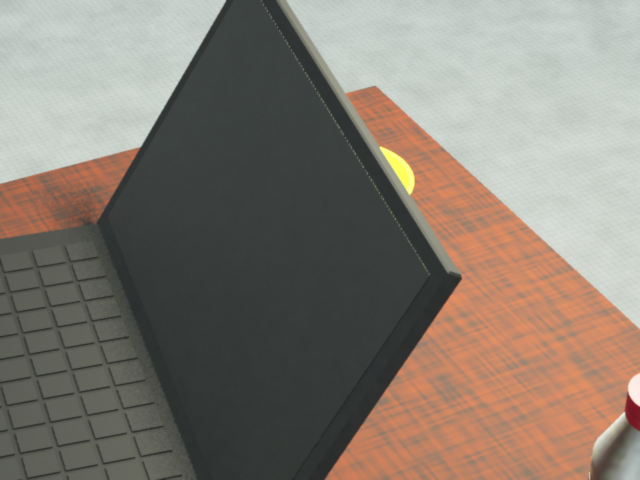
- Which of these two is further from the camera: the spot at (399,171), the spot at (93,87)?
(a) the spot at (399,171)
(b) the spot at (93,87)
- b
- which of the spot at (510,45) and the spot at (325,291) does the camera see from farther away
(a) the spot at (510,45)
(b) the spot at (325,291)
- a
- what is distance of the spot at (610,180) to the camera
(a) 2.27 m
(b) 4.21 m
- a
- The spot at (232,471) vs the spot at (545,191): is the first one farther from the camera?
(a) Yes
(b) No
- b
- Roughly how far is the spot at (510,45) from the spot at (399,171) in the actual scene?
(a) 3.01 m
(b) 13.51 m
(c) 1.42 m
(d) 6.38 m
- c
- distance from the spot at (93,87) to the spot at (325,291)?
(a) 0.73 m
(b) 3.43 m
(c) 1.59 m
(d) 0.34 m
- c
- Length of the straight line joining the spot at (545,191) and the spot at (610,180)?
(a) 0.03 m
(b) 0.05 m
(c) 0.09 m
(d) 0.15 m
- c
